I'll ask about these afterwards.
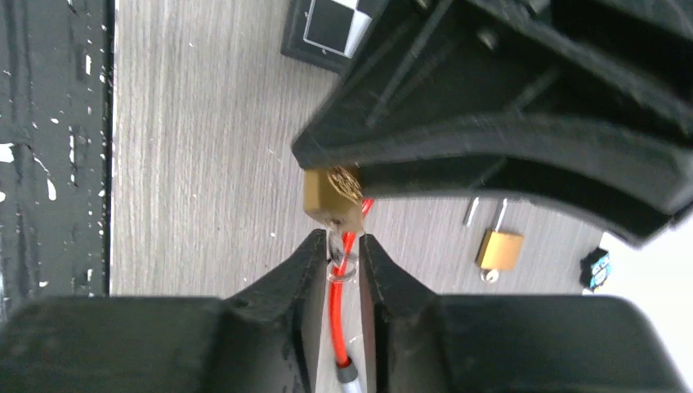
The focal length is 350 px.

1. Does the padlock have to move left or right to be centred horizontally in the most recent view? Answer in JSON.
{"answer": "left"}
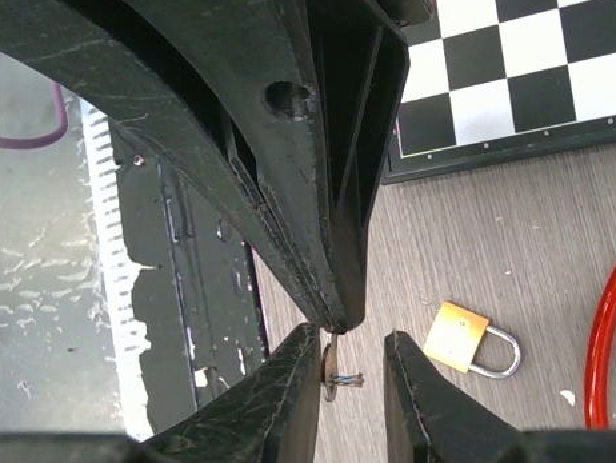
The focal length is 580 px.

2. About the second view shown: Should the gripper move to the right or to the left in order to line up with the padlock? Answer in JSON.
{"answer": "right"}
